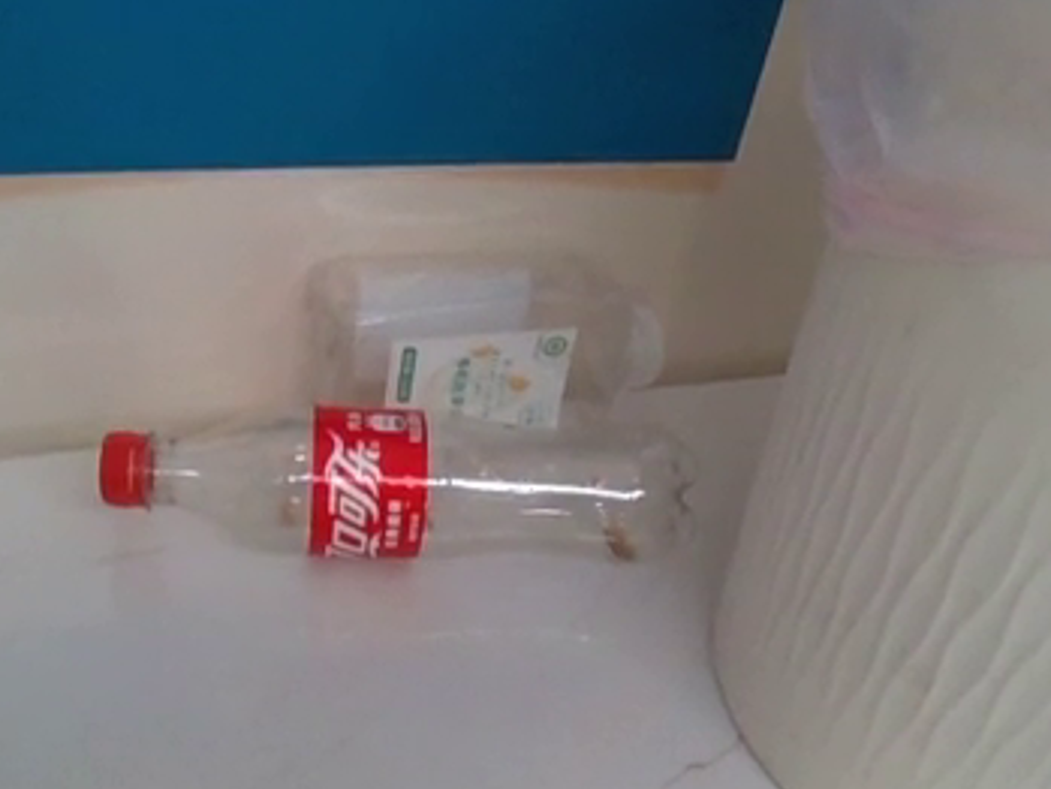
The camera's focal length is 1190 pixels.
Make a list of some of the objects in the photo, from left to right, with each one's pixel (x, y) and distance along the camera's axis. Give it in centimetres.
- clear plastic bottle: [344, 480]; 46.2 cm
- clear plastic bottle: [477, 335]; 51.3 cm

